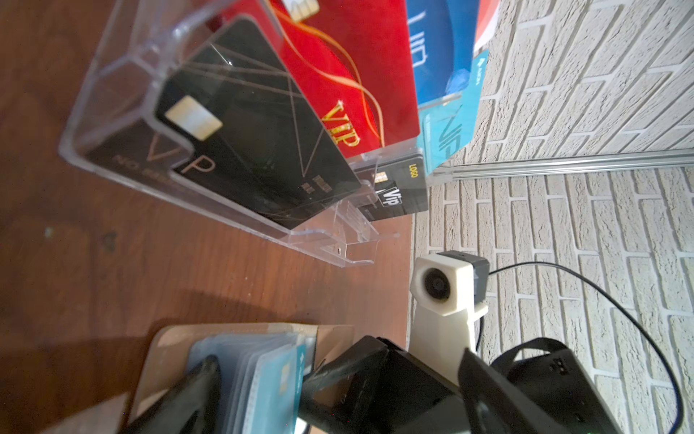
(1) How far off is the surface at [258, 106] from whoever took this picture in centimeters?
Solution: Around 6.8 centimetres.
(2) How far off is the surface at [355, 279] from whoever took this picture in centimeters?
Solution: Around 27.5 centimetres.
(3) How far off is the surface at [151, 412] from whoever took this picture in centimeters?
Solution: Around 6.7 centimetres.
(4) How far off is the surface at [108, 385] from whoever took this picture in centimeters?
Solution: Around 7.0 centimetres.
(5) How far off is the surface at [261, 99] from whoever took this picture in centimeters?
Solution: Around 6.7 centimetres.
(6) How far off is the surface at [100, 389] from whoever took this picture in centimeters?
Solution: Around 6.8 centimetres.
